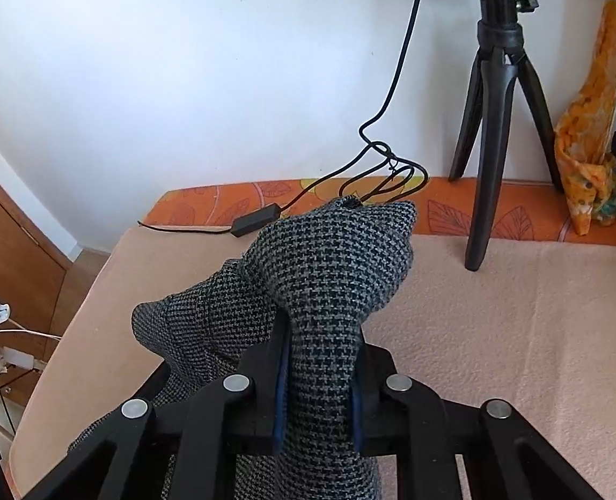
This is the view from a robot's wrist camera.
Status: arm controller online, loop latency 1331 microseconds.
(1) What is the distance between the camera and point (103, 406)?
Solution: ~266 millimeters.
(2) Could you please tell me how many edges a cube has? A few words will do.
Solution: Twelve edges
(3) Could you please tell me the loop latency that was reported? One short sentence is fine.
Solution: The reported loop latency is 1331 microseconds.
(4) Need depth of the cloth at (309, 326) from the camera.
Solution: ~104 millimeters.
(5) In terms of depth, which comes first from the camera: point (290, 181) or the black tripod at (497, 121)?
Solution: The black tripod at (497, 121).
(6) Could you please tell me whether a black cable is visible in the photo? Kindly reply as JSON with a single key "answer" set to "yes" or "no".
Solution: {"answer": "yes"}
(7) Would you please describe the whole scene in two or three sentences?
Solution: A black two-sided gripper is holding up a dark grey houndstooth fabric item over a surface with a beige covering. Behind it, an orange leaf-patterned cloth runs along a pale wall, with a looped black cable and the legs of a black tripod nearby. A patterned orange and yellow fabric hangs at the right edge, and some brown wood is visible at the left.
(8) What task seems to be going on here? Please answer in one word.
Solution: Folding
